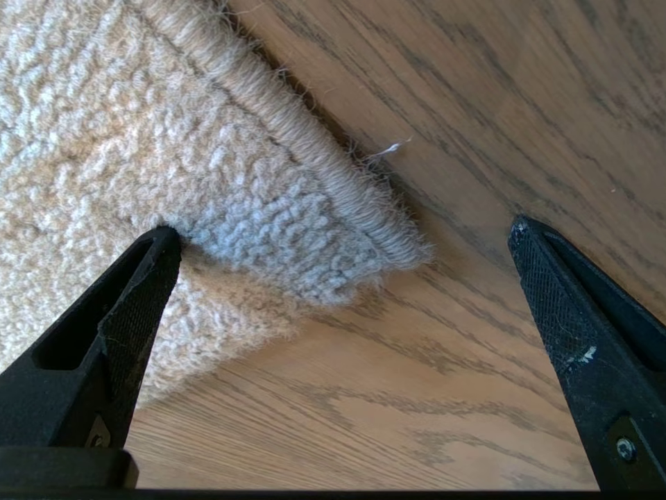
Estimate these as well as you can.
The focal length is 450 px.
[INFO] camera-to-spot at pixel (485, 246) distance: 13 cm
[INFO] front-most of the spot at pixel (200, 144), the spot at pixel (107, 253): The spot at pixel (200, 144)
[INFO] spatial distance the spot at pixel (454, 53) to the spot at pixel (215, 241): 7 cm
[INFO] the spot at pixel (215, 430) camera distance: 23 cm
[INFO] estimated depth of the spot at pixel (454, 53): 9 cm
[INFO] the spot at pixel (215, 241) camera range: 12 cm
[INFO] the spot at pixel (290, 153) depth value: 10 cm
